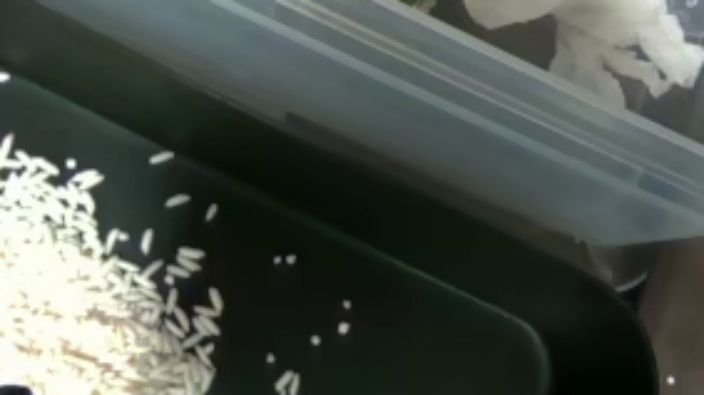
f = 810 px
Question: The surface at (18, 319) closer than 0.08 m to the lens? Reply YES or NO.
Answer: NO

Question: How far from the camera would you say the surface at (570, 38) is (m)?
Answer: 0.217

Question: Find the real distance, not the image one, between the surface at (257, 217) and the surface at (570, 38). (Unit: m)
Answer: 0.098

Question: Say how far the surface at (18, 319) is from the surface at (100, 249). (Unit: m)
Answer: 0.024

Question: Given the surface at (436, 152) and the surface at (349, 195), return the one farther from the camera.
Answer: surface at (349, 195)

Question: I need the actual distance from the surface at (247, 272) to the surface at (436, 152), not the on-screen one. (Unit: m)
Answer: 0.066

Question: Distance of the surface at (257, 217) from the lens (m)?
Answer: 0.215

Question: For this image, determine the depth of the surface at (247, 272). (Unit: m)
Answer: 0.213

